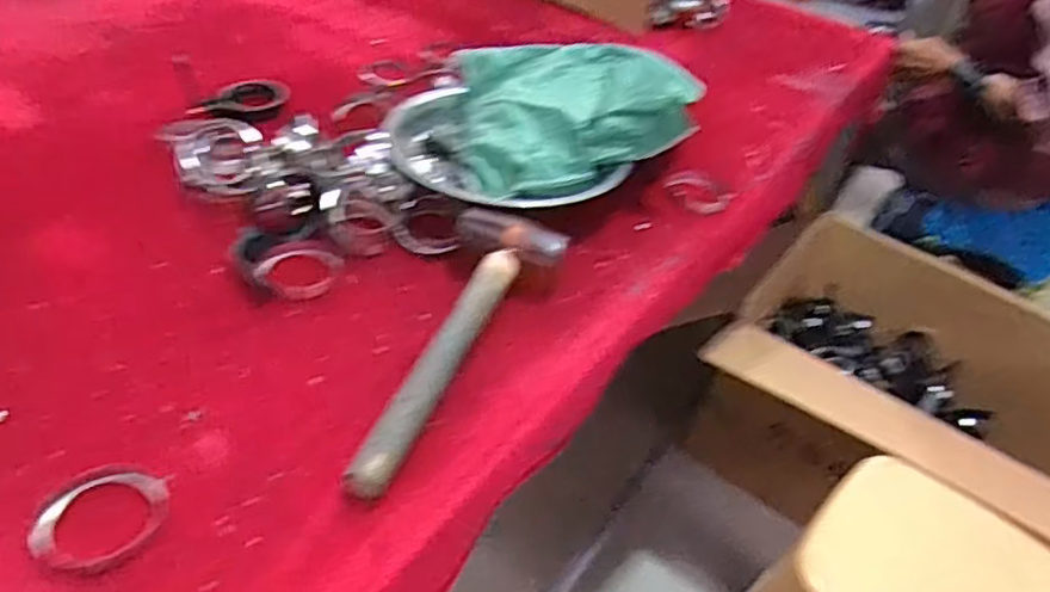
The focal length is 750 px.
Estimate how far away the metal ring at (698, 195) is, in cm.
90.0
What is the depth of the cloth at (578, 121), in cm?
86.0
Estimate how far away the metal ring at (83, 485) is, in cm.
48.6
